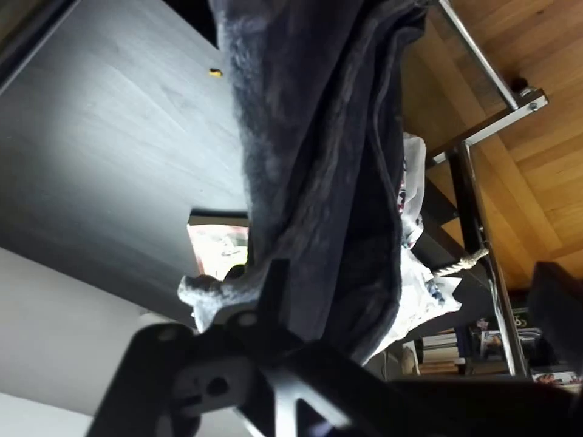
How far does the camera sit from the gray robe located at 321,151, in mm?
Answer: 264 mm
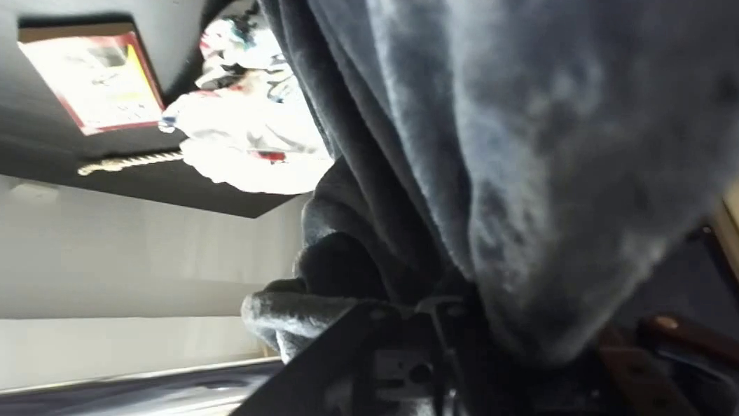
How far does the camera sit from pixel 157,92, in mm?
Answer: 635 mm
